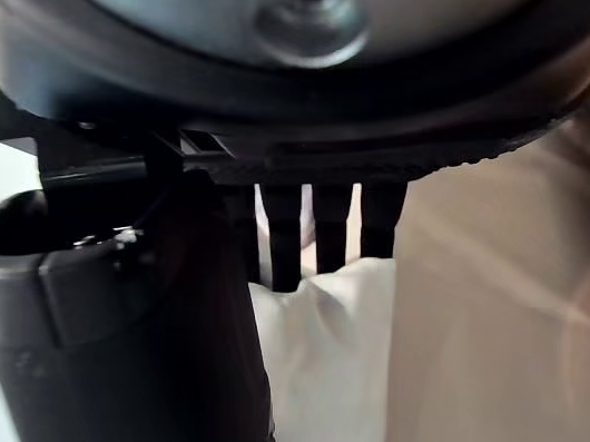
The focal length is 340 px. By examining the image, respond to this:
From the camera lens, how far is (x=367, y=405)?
12.7 cm

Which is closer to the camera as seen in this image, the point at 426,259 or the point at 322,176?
the point at 322,176

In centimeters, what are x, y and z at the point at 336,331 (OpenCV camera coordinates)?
(1.5, 4.0, 12.1)

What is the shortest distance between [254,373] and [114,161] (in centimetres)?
5.0

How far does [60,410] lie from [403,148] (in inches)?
2.90

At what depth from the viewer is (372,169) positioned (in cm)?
7.7

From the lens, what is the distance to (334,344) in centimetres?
12.1

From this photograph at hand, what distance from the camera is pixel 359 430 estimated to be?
0.126m

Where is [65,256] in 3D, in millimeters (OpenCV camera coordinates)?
(-32, 5, 45)

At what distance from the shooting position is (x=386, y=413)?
5.21 inches

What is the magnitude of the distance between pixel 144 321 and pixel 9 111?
47 millimetres

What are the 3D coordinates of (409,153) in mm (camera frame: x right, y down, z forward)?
(23, -14, 69)

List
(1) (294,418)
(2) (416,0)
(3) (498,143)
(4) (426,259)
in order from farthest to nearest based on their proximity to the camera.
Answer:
(4) (426,259), (1) (294,418), (3) (498,143), (2) (416,0)

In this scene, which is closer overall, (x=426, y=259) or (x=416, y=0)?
(x=416, y=0)

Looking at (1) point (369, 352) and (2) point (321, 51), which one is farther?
(1) point (369, 352)

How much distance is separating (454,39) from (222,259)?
0.051 m

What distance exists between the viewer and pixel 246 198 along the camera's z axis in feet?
0.364

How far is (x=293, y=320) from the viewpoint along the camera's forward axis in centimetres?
11.9

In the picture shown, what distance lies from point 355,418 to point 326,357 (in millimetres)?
27

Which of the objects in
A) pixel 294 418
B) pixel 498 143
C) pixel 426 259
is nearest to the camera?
pixel 498 143

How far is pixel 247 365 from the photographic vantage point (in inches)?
2.68

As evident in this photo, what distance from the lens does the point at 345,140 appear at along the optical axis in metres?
0.062
